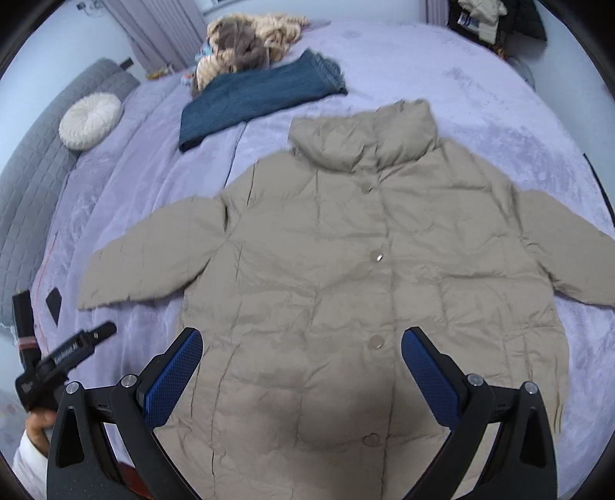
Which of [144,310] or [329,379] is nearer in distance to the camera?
[329,379]

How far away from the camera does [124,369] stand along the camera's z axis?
12.11 inches

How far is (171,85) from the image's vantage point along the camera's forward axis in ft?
2.85

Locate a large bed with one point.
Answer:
[481,100]

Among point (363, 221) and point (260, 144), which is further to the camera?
point (260, 144)

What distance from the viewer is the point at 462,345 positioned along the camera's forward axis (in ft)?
0.62

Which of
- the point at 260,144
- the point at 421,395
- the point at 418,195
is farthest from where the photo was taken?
the point at 260,144

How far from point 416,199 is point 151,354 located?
1.545 ft

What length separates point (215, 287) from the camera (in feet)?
0.99

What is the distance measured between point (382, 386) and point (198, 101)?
75.4 cm

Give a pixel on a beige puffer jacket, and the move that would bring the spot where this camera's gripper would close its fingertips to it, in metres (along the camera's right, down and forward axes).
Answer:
[346, 277], offset (0.053, -0.017, 0.145)

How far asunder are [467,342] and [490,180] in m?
0.24

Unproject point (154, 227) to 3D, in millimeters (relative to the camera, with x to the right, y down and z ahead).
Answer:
(-263, -61, 366)

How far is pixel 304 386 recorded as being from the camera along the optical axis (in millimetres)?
217

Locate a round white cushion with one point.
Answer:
(90,121)

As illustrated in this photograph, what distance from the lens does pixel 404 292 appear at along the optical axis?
241 millimetres

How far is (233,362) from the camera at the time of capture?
249 mm

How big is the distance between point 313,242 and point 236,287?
114 mm

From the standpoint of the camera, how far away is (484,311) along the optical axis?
0.657ft

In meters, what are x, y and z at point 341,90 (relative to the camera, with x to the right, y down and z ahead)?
(0.094, -0.389, 0.429)
